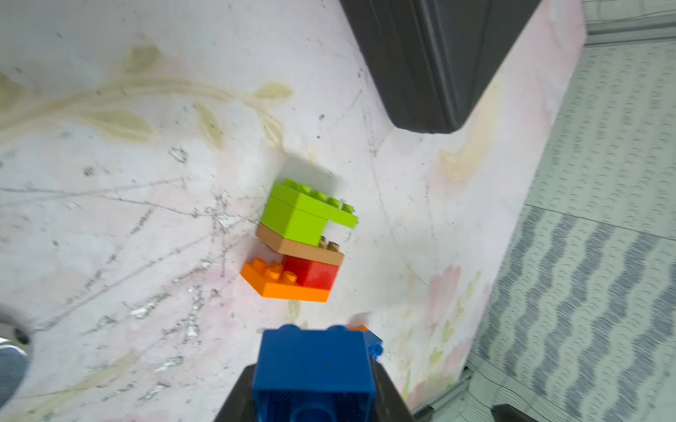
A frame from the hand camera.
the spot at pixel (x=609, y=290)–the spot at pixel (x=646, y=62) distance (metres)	0.404
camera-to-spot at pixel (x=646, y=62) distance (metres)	0.606
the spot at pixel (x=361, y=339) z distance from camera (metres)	0.089
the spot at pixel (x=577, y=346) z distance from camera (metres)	0.628
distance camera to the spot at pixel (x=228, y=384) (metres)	0.222
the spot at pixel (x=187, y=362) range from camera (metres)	0.191
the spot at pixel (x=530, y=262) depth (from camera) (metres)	0.696
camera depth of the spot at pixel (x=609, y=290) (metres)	0.604
